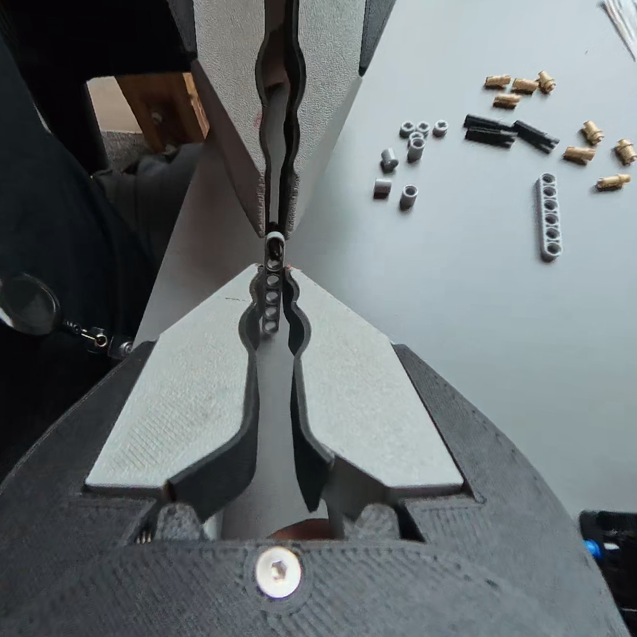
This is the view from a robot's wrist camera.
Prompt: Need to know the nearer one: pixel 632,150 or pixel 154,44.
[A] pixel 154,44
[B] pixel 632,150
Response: B

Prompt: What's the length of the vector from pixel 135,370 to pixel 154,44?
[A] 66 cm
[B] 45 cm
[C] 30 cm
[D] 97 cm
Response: C

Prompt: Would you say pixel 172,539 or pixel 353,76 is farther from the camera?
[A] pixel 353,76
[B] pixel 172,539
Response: A

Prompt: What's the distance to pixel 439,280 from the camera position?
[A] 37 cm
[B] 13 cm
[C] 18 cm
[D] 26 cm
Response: C

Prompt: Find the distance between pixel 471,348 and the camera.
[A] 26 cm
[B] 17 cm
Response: B

